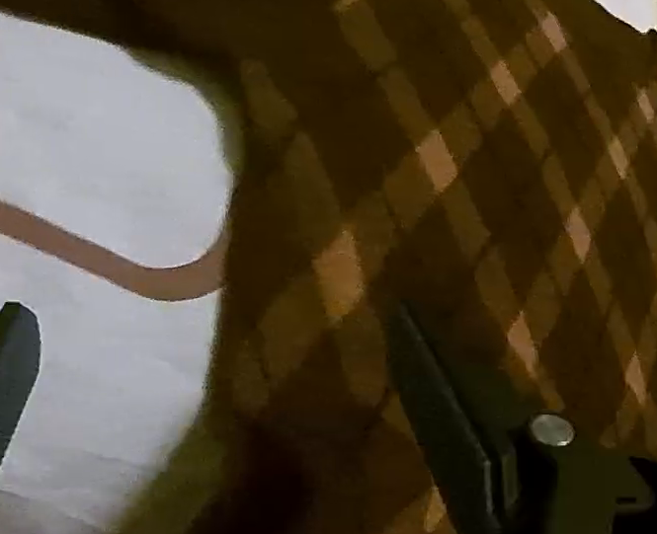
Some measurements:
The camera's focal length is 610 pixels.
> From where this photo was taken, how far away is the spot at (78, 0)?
15.1 cm
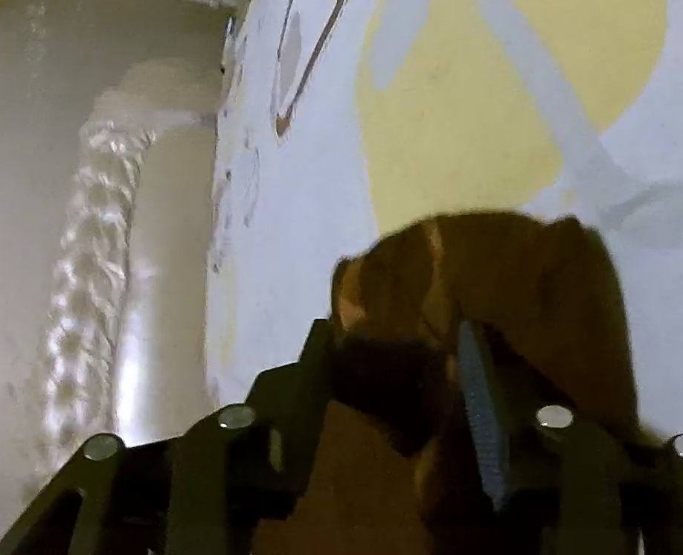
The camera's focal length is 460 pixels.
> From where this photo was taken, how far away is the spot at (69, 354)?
112.6 cm
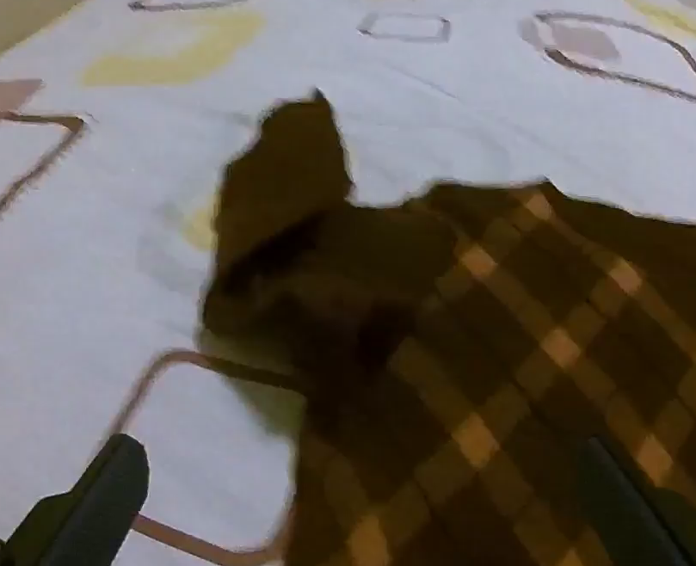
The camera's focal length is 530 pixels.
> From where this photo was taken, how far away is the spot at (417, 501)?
19.2 cm
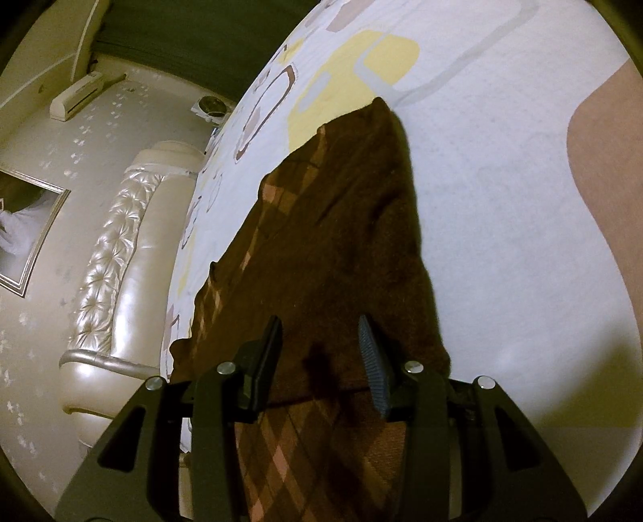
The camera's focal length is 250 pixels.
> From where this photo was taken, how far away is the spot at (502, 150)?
7.4 cm
